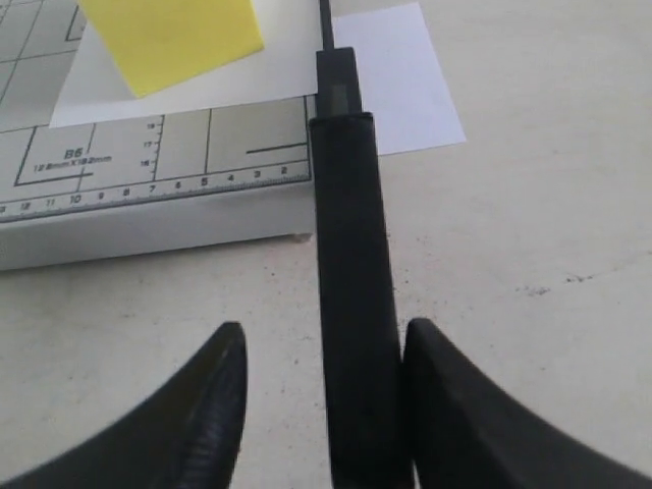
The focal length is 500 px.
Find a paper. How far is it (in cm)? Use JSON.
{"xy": [164, 43], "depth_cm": 20.0}
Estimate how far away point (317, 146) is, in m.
0.141
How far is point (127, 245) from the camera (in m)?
0.201
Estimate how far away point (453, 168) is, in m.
0.214
